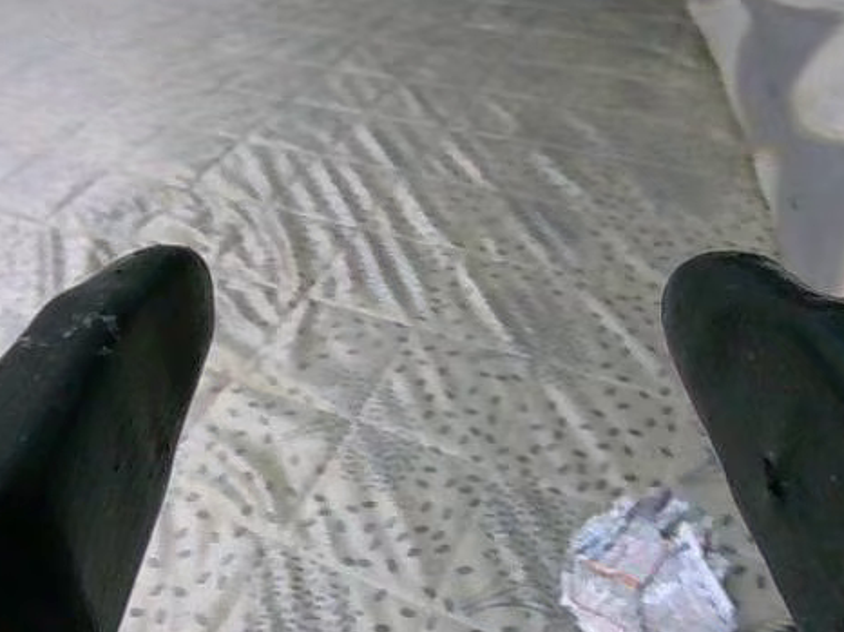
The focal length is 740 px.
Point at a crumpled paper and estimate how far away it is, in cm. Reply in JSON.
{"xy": [652, 600], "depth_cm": 37.5}
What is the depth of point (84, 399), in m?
0.065
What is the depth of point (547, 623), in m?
0.391
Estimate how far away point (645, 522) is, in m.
0.415
